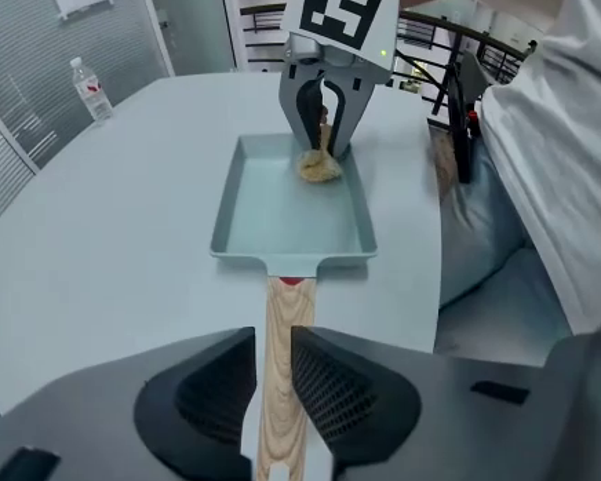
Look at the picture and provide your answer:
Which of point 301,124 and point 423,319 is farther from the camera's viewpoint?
point 301,124

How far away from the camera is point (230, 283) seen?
0.194 m

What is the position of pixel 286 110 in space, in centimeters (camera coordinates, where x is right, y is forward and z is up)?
(-1.4, 21.1, 14.8)

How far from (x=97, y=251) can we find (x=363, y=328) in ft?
1.075

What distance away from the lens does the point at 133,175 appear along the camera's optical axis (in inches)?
10.72

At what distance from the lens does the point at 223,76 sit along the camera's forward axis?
484 mm

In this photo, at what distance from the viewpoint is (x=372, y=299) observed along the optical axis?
0.190 meters

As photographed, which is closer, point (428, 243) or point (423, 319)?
point (423, 319)

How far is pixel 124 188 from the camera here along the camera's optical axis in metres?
0.258

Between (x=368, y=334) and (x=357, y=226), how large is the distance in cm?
11.0

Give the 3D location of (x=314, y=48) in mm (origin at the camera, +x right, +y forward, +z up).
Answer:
(16, 131, 155)

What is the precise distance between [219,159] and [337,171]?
0.591 feet

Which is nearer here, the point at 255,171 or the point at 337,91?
the point at 337,91

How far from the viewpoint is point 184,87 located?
1.522 ft

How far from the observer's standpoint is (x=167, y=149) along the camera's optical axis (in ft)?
0.999

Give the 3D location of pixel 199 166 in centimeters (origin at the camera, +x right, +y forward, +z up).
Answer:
(-15.3, 28.0, 11.4)

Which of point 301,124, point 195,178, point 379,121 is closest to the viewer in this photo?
point 301,124

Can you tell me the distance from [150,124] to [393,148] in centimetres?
50.5

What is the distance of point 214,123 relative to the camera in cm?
34.1

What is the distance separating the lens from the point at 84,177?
27.6cm

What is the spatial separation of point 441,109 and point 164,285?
6.280ft

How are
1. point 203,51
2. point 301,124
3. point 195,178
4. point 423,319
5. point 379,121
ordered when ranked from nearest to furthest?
point 423,319 < point 301,124 < point 195,178 < point 379,121 < point 203,51

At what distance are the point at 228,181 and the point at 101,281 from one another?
0.199 meters
